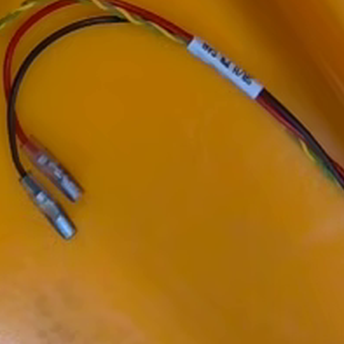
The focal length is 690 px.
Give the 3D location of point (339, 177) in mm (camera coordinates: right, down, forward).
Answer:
(46, 1, 202)

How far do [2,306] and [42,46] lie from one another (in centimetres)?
8.6

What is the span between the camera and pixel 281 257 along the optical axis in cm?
21.5

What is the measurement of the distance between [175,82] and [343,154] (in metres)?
0.05

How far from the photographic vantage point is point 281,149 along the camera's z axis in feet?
0.66

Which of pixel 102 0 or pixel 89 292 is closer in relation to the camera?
pixel 102 0

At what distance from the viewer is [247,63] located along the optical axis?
18.8cm

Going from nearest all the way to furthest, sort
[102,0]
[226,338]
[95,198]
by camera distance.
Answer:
[102,0], [95,198], [226,338]

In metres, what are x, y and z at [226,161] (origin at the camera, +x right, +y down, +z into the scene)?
(0.015, -0.003, 0.201)

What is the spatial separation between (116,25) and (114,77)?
15 millimetres

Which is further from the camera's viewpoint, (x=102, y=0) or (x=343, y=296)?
(x=343, y=296)

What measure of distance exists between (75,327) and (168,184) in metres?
0.06

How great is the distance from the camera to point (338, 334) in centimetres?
22.8

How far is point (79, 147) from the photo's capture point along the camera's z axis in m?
0.20

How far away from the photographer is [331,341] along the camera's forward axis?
229 mm

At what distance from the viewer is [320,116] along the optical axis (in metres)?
0.20

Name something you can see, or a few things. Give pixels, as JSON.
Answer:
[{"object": "cable", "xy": [222, 63]}]

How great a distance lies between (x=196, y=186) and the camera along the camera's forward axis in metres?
0.20
